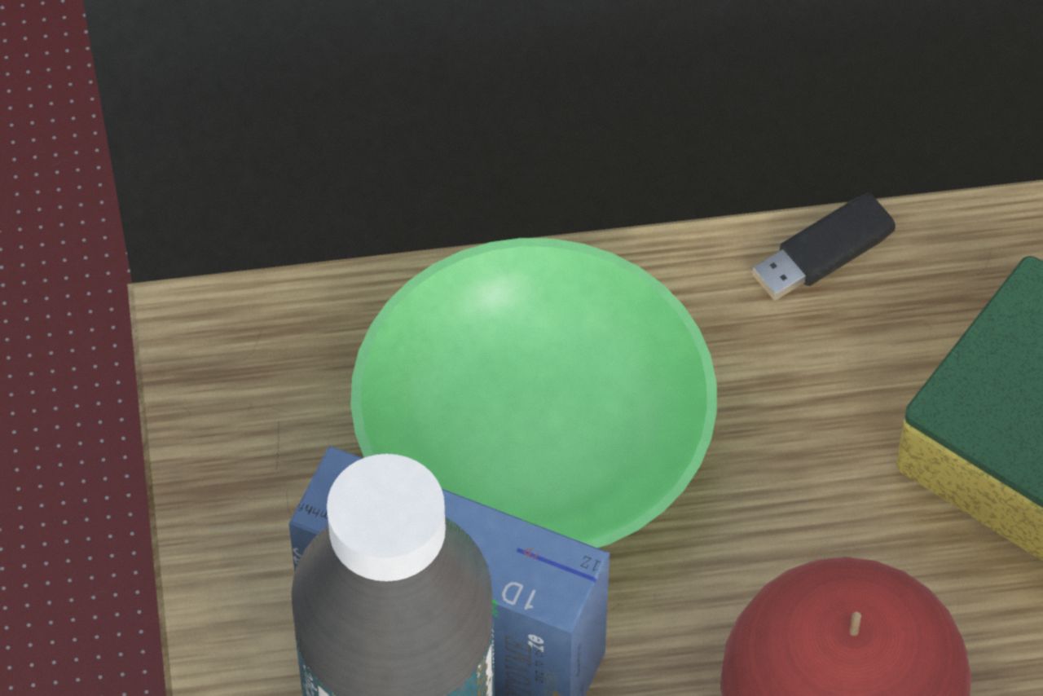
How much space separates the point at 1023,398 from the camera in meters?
1.143

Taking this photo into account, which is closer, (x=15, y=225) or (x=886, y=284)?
(x=886, y=284)

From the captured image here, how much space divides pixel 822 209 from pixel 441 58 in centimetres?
25.4

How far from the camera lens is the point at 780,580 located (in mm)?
1095

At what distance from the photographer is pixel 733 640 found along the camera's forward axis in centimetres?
109.3

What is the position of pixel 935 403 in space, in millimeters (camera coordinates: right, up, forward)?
(124, -17, 1142)

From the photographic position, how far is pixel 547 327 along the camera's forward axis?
1.191m

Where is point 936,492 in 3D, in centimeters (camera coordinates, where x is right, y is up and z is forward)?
(12.6, -4.4, 116.5)

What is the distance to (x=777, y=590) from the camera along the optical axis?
1091mm

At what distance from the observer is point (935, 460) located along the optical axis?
115.1 cm

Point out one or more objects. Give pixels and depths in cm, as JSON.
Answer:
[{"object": "bottle", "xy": [392, 592], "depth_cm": 99.1}, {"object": "bowl", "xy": [541, 385], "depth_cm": 118.3}]

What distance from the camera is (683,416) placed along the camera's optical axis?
1.164m

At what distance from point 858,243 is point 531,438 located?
0.403 ft

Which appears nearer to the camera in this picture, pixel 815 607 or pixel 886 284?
pixel 815 607

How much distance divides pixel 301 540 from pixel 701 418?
136 mm

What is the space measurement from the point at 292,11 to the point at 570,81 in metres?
0.122

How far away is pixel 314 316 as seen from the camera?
3.938 ft

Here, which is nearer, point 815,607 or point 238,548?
point 815,607
